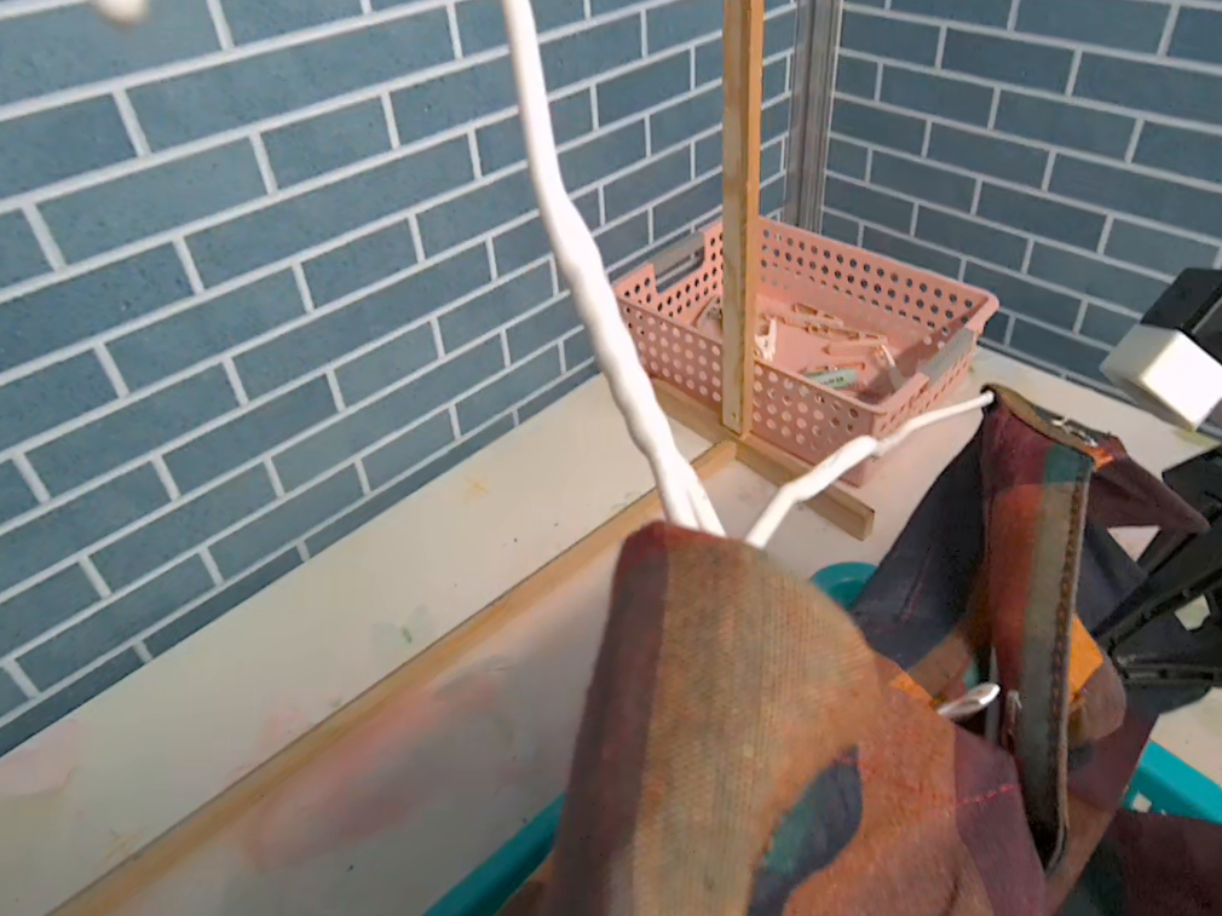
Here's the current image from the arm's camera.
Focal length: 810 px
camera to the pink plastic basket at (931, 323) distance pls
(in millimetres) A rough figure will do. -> about 753 millimeters
